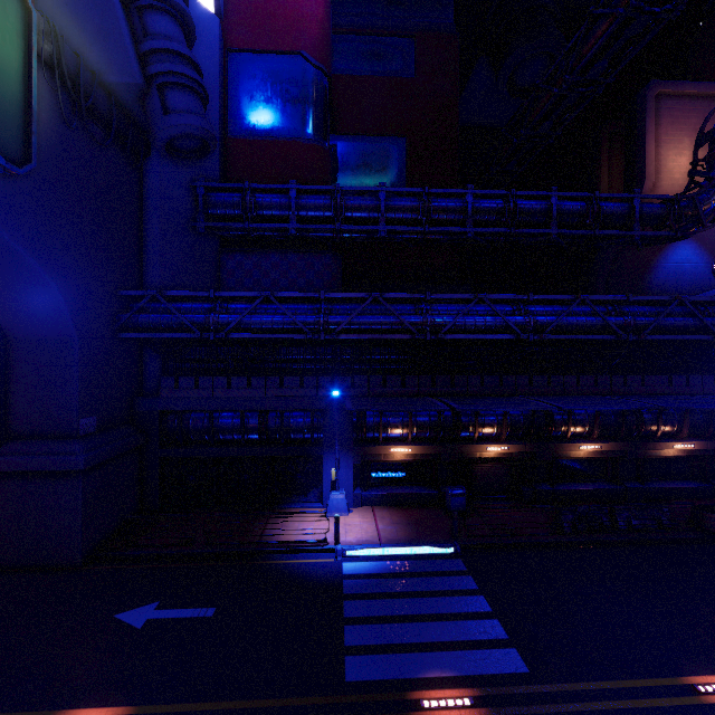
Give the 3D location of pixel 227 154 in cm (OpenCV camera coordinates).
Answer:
(-792, -1234, 2175)

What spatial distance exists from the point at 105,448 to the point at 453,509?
50.9 ft

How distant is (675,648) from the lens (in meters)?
9.56

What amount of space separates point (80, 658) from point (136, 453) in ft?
29.6

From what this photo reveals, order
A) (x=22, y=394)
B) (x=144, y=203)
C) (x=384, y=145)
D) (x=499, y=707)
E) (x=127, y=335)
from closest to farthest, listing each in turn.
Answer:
(x=499, y=707) → (x=22, y=394) → (x=127, y=335) → (x=144, y=203) → (x=384, y=145)

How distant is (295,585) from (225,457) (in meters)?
7.95

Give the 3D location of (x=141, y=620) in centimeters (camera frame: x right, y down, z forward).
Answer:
(-640, 778, 1058)

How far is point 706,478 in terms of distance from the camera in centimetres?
1944

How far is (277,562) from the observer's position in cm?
1358

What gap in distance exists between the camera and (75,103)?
1312cm

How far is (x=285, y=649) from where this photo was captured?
31.2ft

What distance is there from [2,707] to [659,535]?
2201 centimetres

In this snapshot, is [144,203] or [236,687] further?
[144,203]

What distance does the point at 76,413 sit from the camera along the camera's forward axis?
1370 cm

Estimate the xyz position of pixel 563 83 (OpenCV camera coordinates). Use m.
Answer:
(12.20, -16.23, 21.16)

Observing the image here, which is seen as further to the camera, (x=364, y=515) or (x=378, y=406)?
(x=364, y=515)

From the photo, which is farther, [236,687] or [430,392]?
[430,392]

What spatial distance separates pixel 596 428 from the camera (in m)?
18.9

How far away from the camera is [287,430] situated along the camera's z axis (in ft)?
59.6

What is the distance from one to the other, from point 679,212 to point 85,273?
31.3 meters

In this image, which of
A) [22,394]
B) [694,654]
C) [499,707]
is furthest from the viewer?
[22,394]

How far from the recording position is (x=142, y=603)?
1130 cm

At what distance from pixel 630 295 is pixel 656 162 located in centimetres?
1986
